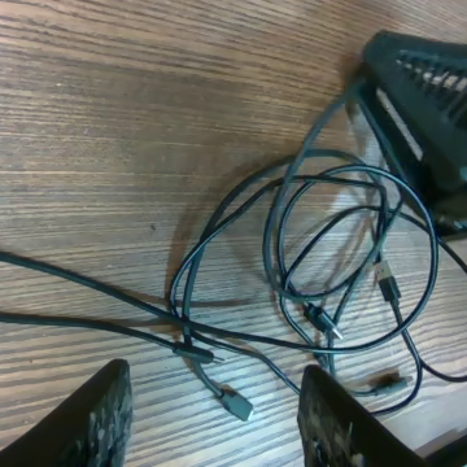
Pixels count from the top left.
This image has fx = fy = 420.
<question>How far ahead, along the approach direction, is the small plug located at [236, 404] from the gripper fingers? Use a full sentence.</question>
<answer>Measured along the approach axis, the fingertips are short of the small plug located at [236, 404] by 12.3 centimetres.</answer>
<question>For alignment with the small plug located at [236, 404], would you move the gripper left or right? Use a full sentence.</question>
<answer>Measured against the claw, the small plug located at [236, 404] lies right.</answer>
